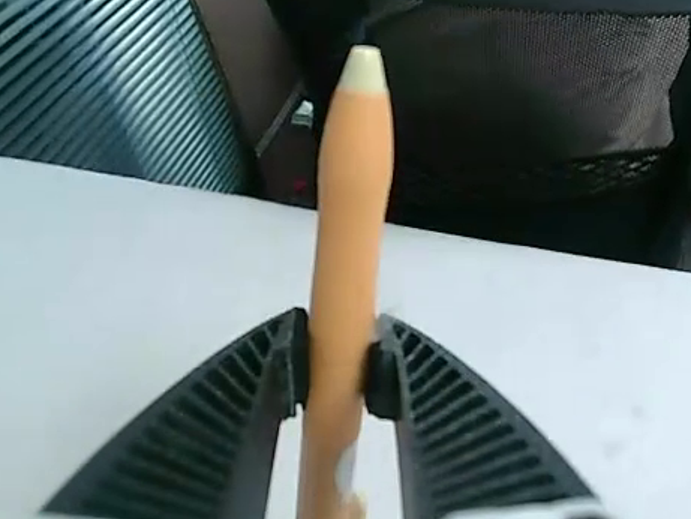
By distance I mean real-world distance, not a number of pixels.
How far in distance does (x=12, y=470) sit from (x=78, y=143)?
0.603 metres

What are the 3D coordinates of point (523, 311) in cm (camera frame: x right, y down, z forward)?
(12.2, 3.5, 47.0)

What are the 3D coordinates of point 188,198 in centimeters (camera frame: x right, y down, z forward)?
(-13.4, -5.2, 57.5)

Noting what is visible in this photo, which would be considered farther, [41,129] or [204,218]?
[41,129]

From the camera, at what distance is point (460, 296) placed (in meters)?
0.483

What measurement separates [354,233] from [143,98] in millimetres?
997

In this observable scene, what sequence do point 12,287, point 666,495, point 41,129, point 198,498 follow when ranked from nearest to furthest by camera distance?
point 198,498, point 666,495, point 12,287, point 41,129

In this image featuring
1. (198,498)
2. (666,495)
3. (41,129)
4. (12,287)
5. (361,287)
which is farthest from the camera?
(41,129)

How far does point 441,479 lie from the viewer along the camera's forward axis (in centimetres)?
9.3

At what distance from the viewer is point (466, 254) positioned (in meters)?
0.504

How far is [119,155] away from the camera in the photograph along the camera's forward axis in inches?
40.22

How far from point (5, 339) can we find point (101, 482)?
47.1 centimetres

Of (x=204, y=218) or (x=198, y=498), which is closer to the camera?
(x=198, y=498)

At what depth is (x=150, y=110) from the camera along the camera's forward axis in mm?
1061

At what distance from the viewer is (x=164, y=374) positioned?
47.3 cm

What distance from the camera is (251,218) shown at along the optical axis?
0.553 metres

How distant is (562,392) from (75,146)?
758mm

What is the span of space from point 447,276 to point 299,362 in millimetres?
371

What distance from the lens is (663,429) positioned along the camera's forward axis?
0.411m

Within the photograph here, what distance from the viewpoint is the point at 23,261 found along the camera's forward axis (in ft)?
1.811

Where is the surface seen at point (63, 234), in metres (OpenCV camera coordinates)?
(-0.233, -0.021, 0.565)

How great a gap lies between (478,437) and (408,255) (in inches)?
16.17

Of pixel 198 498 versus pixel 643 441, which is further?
pixel 643 441
